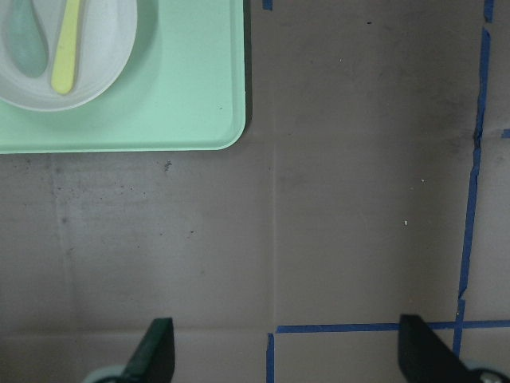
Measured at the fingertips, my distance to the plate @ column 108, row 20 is 36.7 cm.
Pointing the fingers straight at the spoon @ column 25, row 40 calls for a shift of 25.8 cm left and 19.4 cm up.
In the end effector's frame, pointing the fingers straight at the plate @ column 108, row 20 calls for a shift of 16.9 cm left and 21.3 cm up.
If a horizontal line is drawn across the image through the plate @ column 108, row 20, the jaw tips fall below it.
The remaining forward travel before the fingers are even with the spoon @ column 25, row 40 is 24.7 cm.
